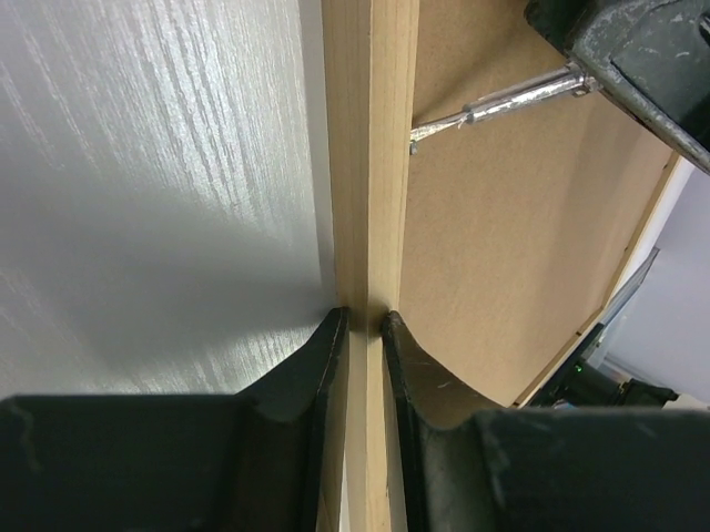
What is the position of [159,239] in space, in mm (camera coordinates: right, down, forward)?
(-41, -6, 89)

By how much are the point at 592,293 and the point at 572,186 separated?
24.9cm

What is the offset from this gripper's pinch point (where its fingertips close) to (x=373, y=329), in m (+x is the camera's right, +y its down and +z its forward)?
(0.003, 0.002, -0.007)

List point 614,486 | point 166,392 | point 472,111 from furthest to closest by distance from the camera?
1. point 472,111
2. point 166,392
3. point 614,486

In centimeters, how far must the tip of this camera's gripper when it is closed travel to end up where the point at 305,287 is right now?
3.2

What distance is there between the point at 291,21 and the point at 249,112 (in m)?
0.02

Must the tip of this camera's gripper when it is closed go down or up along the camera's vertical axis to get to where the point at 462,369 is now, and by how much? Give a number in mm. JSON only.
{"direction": "down", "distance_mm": 42}

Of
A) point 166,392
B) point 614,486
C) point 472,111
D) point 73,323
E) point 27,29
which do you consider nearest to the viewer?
point 614,486

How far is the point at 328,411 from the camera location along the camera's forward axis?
0.08 metres

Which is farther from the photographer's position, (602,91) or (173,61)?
(602,91)

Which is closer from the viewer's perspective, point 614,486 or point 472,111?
point 614,486

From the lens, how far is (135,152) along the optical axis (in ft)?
0.26

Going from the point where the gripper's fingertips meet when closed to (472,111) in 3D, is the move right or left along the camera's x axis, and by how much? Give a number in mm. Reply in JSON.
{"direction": "right", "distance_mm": 33}

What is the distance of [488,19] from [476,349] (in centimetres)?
18.8

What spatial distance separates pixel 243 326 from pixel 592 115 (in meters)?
0.20

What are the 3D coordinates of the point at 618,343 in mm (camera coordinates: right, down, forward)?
(537, 159, 895)

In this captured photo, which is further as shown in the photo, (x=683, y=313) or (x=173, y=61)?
(x=683, y=313)

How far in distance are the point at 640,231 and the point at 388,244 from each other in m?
0.43

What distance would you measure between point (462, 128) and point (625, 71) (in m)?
0.05

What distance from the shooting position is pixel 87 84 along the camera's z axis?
0.07 metres

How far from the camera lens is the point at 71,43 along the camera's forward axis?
0.07 metres

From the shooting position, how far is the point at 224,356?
4.56 inches

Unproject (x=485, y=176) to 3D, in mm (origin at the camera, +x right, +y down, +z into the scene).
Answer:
(48, -35, 167)

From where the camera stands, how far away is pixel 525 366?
0.38m

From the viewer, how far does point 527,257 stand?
250 millimetres

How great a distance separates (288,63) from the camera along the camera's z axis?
9.0 centimetres

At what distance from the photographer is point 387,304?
5.55 inches
